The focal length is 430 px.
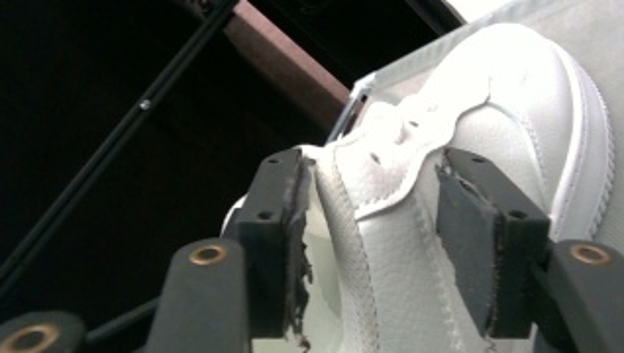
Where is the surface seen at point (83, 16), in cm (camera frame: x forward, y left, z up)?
(106.2, 56.1, 39.5)

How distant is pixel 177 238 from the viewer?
1.148m

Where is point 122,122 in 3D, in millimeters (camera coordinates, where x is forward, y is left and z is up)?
(1058, 458, 132)

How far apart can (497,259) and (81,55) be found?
118.4cm

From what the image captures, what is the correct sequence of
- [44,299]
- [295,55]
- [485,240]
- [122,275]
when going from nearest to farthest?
[485,240] < [44,299] < [122,275] < [295,55]

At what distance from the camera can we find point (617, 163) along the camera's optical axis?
16.5 centimetres

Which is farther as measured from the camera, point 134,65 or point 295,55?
point 295,55

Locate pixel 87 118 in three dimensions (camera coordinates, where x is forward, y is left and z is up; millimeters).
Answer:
(1046, 536, 140)

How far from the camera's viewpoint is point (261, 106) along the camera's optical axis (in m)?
1.306

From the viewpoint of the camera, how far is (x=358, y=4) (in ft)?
3.821

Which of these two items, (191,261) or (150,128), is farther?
(150,128)

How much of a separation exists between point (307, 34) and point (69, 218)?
76.4 cm

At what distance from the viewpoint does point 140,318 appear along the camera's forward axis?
6.7 centimetres

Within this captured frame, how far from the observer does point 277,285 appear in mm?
80

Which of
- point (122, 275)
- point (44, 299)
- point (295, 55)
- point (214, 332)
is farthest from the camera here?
point (295, 55)

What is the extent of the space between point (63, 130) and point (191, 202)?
1.133 feet

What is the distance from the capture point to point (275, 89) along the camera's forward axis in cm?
133.5

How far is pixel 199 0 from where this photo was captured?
118.9 centimetres

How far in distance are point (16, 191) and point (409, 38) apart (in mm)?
1048

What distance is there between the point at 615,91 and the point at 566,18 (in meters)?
0.081

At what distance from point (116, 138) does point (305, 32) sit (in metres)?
0.573

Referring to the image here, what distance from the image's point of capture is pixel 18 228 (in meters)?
0.961

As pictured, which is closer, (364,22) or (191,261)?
(191,261)
